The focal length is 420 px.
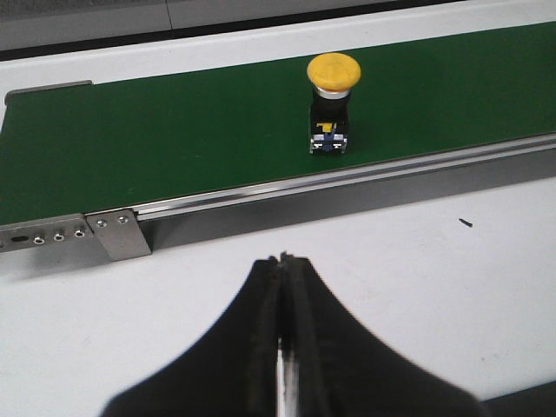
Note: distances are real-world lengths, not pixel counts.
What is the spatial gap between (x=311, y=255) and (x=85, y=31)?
0.409 metres

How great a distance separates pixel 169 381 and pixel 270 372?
0.74 inches

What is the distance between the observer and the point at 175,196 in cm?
32.8

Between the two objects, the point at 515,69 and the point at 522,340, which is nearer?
the point at 522,340

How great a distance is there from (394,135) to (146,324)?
0.256m

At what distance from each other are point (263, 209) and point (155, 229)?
0.329 ft

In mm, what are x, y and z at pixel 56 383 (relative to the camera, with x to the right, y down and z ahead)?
(-161, 141, 311)

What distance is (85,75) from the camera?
1.699 feet

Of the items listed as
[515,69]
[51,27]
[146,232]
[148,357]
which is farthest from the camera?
[51,27]

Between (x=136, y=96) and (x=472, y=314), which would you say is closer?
(x=472, y=314)

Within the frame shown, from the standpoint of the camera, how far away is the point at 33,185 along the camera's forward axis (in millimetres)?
333

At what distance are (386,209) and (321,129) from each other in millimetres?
117

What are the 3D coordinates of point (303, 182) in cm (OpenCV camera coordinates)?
(2.0, -0.5, 34.4)

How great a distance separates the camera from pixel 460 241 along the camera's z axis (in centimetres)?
38.1

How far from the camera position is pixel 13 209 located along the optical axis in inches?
12.56

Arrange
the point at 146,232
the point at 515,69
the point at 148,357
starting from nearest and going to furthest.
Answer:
the point at 148,357
the point at 146,232
the point at 515,69

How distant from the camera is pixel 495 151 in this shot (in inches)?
14.44

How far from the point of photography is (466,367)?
318 mm

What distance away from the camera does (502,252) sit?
375 millimetres

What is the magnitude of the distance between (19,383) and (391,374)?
0.339 meters

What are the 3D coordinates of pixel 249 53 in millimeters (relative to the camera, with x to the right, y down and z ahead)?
(-37, -174, 547)

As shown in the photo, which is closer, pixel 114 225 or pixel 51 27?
pixel 114 225

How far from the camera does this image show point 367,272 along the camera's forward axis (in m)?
0.364
